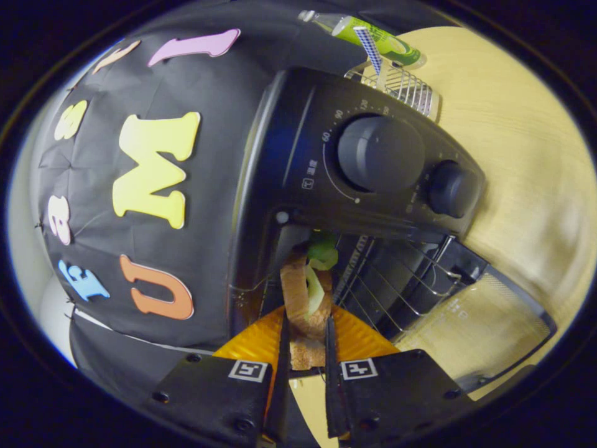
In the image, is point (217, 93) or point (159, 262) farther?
point (159, 262)

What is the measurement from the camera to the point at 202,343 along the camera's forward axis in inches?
22.81

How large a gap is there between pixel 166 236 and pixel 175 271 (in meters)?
0.13

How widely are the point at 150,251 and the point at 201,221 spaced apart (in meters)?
0.22

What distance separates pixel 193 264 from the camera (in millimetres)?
513

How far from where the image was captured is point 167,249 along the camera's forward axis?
492 millimetres

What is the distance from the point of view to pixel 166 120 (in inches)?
15.62

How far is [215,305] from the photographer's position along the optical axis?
551mm

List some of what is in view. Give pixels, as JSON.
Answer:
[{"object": "sandwich", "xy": [305, 298]}, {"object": "wire rack", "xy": [395, 280]}, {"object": "black toaster oven", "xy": [301, 149]}]

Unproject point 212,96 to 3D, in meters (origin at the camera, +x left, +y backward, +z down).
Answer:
(0.241, -0.398, -0.400)

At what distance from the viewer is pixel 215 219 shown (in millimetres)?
494

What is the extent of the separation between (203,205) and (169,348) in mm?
752

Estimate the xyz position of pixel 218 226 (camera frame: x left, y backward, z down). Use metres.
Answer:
(0.211, -0.499, 0.006)

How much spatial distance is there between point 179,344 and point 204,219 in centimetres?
63.5

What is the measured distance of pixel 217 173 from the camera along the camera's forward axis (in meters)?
0.47

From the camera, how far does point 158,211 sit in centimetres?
46.5
